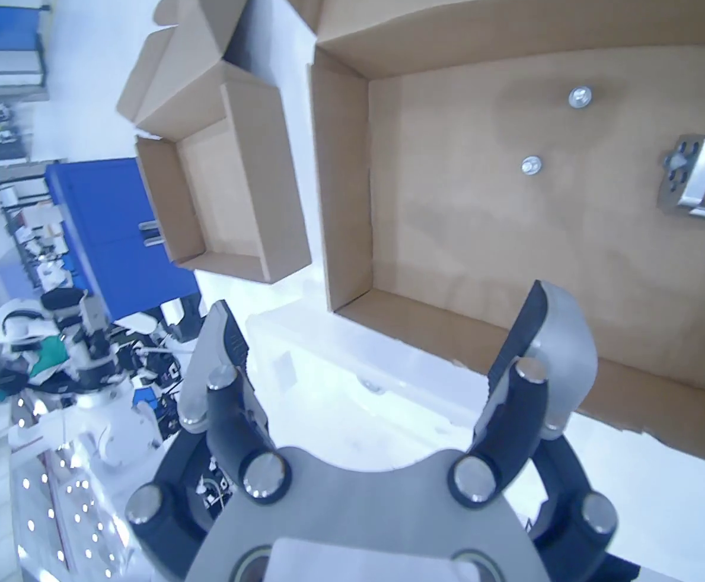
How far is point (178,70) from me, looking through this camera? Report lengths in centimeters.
33.9 centimeters
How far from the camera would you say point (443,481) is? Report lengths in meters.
0.058 meters
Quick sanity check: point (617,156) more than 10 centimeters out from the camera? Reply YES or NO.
YES
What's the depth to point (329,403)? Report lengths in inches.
17.3 inches
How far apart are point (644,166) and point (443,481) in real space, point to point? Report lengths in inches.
8.4 inches
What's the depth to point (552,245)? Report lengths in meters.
0.197 meters
